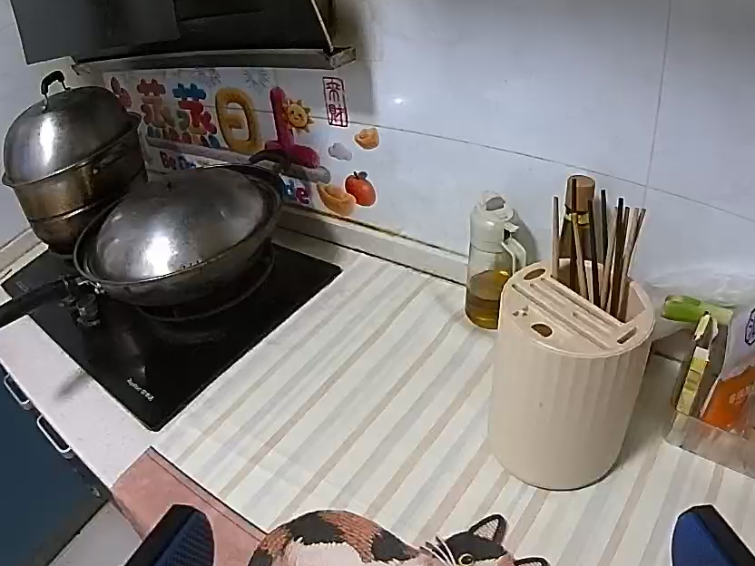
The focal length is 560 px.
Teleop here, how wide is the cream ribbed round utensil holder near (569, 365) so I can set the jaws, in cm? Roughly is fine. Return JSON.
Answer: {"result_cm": 14}
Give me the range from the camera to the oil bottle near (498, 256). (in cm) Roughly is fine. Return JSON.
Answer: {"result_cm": 71}
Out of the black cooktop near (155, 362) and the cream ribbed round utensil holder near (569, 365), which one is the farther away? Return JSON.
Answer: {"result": "black cooktop"}
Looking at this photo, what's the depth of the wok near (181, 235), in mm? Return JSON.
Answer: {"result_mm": 721}
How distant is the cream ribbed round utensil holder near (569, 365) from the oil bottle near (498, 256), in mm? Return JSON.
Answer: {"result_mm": 276}
